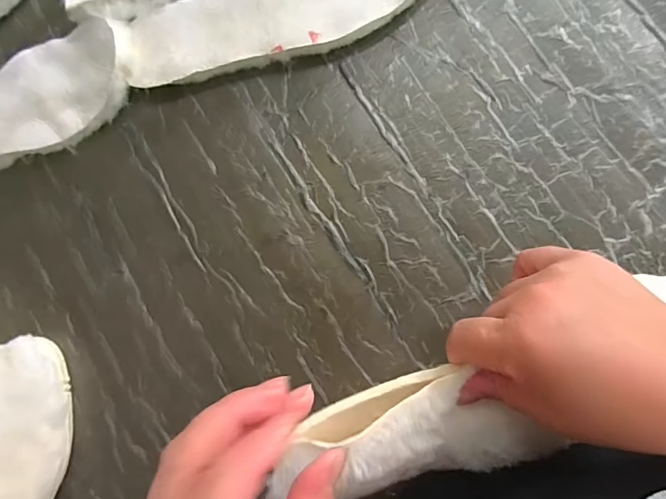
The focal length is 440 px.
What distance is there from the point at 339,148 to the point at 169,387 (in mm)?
235

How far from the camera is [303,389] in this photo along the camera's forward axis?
0.200 meters

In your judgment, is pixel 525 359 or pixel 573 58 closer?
pixel 525 359

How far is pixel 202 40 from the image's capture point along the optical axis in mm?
362

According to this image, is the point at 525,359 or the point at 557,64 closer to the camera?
the point at 525,359

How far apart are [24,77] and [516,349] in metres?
0.446

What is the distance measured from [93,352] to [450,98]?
357mm

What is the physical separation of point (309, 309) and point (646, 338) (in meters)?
0.219

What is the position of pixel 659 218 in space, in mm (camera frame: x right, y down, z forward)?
(229, -22, 303)

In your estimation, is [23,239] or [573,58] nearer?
[573,58]

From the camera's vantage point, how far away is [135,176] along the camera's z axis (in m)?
0.380

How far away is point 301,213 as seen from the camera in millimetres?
354

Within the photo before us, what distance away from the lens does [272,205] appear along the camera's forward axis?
0.358 meters

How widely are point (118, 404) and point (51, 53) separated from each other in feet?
1.004

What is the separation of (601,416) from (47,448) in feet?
1.237

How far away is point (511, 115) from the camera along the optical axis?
1.078 ft

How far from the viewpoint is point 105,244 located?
380 mm

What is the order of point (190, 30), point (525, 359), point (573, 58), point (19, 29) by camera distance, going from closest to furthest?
point (525, 359)
point (573, 58)
point (190, 30)
point (19, 29)

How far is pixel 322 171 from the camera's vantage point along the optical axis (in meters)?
0.353

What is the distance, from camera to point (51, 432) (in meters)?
0.353

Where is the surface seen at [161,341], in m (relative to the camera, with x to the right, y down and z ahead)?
(-0.138, 0.074, 0.365)

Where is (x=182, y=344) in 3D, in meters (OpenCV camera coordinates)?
(-0.121, 0.076, 0.363)

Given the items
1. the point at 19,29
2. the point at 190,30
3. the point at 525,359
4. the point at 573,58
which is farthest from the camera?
the point at 19,29
